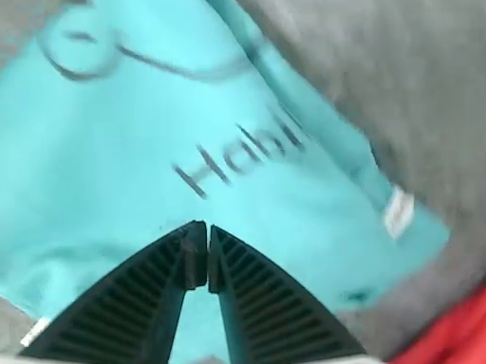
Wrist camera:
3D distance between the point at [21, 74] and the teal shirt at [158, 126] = 0.06 m
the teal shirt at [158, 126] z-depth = 0.18 m
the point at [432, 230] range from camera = 0.21 m
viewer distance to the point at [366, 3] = 0.17 m
